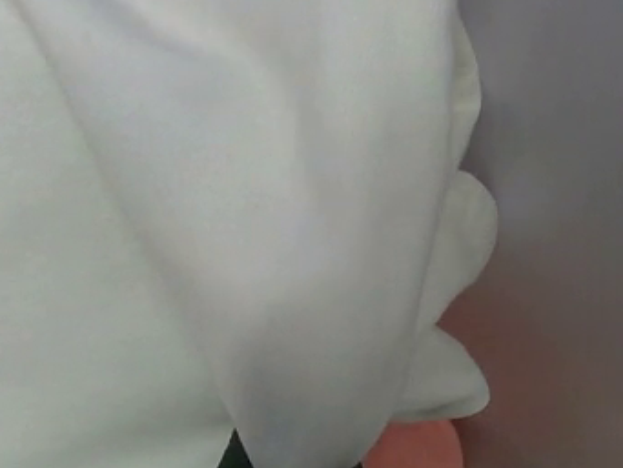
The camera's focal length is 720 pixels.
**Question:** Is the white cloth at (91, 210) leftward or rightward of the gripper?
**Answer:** left

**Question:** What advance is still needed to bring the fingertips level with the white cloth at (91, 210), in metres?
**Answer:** 0.045 metres

